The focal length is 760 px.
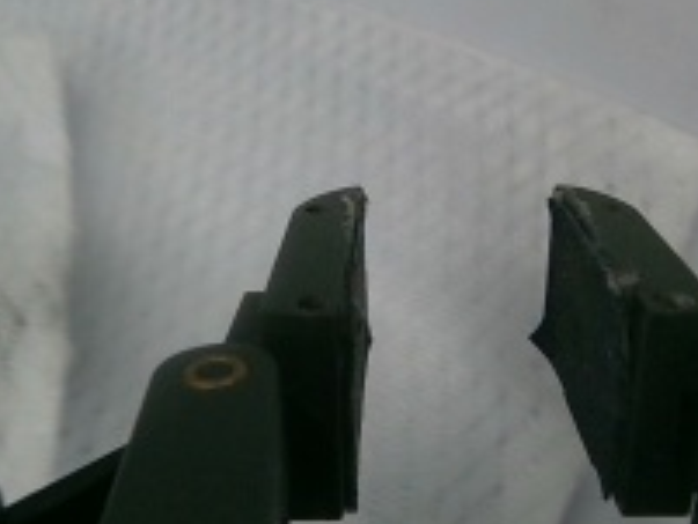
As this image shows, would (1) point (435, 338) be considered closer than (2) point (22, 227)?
Yes

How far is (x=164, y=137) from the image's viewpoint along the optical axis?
0.175 m

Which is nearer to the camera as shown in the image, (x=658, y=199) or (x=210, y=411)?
(x=210, y=411)

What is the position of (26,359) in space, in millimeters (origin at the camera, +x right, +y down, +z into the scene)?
(-67, 20, 166)

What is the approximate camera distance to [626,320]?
0.244 ft

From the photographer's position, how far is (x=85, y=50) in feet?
0.629

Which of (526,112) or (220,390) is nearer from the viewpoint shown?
(220,390)

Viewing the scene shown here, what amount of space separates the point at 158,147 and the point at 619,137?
0.101 meters

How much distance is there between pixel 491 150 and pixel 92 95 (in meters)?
0.099

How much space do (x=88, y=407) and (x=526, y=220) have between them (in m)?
0.094

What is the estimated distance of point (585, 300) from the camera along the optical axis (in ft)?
0.284

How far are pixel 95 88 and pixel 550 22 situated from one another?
10.9cm

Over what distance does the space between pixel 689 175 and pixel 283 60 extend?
92mm

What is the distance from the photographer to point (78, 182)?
17.8 centimetres

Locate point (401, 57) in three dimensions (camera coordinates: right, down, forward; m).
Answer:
(0.012, -0.045, 0.163)

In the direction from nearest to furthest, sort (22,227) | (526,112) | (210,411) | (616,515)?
(210,411), (616,515), (526,112), (22,227)

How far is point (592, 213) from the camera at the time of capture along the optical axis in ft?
0.305

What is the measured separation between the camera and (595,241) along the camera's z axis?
86 millimetres

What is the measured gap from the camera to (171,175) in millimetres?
171

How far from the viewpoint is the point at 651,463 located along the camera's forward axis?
0.076 meters

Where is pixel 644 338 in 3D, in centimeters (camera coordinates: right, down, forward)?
(2.9, 0.7, 7.2)

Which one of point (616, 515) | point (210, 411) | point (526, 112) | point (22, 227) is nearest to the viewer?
point (210, 411)

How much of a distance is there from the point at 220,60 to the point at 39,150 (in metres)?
0.048
